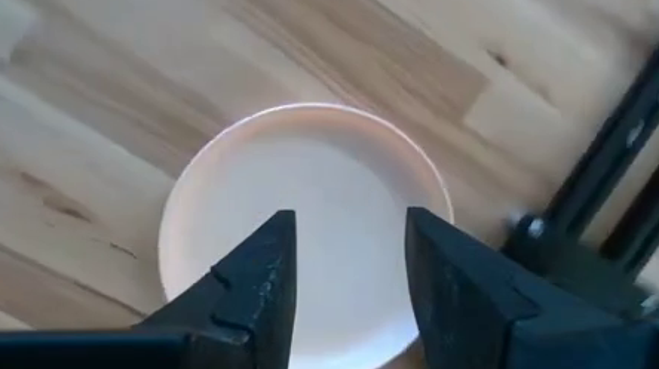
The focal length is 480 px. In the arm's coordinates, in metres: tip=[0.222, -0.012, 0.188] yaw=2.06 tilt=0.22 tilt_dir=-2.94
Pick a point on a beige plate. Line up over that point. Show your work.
Beige plate: pixel (318, 160)
Spot straight below the gripper: (305, 130)
Offset right in the image ≈ 0.009 m
Offset up in the image ≈ -0.019 m
Image right, in the arm's axes = (cos(yaw), sin(yaw)) = (cos(2.06), sin(2.06)) = (-0.470, 0.883)
Image up, in the arm's axes = (-sin(yaw), cos(yaw)) = (-0.883, -0.470)
Move = offset right × image right + offset up × image up = 0.009 × (-0.470, 0.883) + (-0.019) × (-0.883, -0.470) = (0.013, 0.017) m
Goal = tip + move = (0.222, -0.012) + (0.013, 0.017) = (0.235, 0.005) m
Distance to move = √(0.013² + 0.017²) = 0.021 m
Already lined up (within 0.02 m)? 0.021 ≥ 0.02, so no
